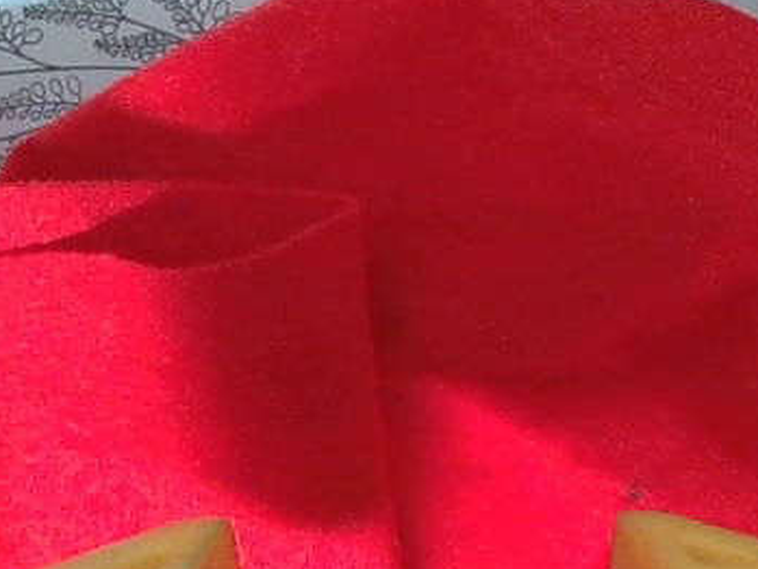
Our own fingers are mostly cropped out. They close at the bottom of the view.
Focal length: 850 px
the red cloth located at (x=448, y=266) ahead of fingertips along the gripper's pointing direction = 3.5 centimeters
L/R offset from the fingertips to the red cloth = Right by 0.4 centimeters
the red cloth vertical offset from gripper line, end-effector frame = Up by 1.8 centimeters
